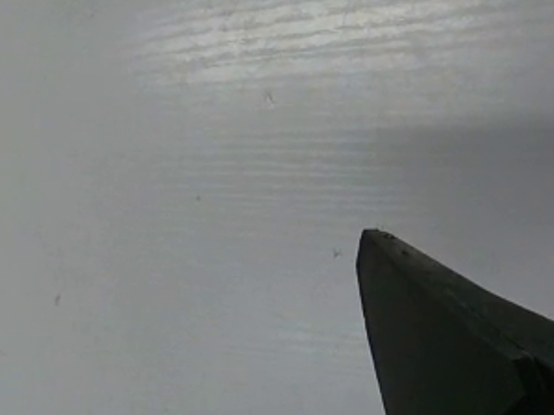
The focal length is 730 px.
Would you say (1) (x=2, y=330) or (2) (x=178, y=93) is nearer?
(2) (x=178, y=93)

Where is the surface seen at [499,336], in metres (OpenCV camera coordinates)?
(0.027, 0.015, 0.094)

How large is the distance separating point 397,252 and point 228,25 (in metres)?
0.161

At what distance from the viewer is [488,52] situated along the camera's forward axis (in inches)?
9.14

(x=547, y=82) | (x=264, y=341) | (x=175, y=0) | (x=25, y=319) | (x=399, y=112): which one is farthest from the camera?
(x=25, y=319)

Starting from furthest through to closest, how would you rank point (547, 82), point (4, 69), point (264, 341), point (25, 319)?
point (25, 319) > point (4, 69) > point (264, 341) > point (547, 82)

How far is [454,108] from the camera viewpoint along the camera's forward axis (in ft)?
0.789

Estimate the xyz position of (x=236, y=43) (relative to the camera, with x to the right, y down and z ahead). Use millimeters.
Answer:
(-15, -61, 268)

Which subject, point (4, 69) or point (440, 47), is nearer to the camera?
point (440, 47)

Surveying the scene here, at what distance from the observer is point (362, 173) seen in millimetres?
260

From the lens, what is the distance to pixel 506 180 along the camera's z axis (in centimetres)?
24.0

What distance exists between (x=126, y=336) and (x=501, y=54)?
0.645 feet

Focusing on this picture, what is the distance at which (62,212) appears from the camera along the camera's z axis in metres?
0.326

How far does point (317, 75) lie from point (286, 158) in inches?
1.31

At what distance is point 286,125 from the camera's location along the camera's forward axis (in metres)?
0.268

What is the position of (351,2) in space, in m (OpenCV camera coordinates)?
(0.024, -0.069, 0.246)

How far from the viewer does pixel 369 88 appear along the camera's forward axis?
0.251m

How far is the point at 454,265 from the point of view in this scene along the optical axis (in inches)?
9.99

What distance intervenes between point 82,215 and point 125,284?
0.119 ft

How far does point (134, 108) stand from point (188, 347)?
10.4cm

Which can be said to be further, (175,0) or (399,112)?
(175,0)

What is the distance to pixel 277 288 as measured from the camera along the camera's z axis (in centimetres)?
28.6

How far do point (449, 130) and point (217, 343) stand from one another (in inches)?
5.11
